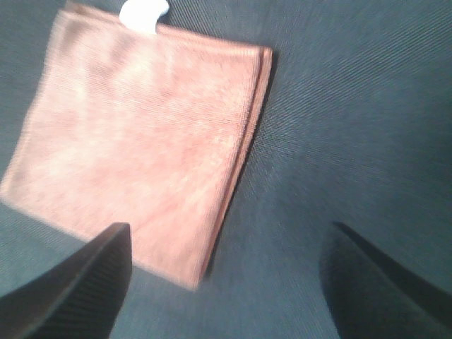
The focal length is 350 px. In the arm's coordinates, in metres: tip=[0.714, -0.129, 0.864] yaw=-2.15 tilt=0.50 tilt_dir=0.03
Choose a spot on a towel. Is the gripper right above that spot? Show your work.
Towel: at (138, 127)
Going straight down, the gripper lands at: (276, 211)
Offset right in the image ≈ -0.098 m
Offset up in the image ≈ 0.059 m
Image right, in the arm's axes = (cos(yaw), sin(yaw)) = (cos(-2.15), sin(-2.15)) = (-0.547, -0.837)
Image up, in the arm's axes = (-sin(yaw), cos(yaw)) = (0.837, -0.547)
Move = offset right · image right + offset up · image up = -0.098 · (-0.547, -0.837) + 0.059 · (0.837, -0.547) = (0.103, 0.050) m
Target = tip + move = (0.714, -0.129) + (0.103, 0.050) = (0.817, -0.079) m
Length of the move = √(0.103² + 0.050²) = 0.114 m
Lined up (within 0.02 m)? 0.114 ≥ 0.02, so no
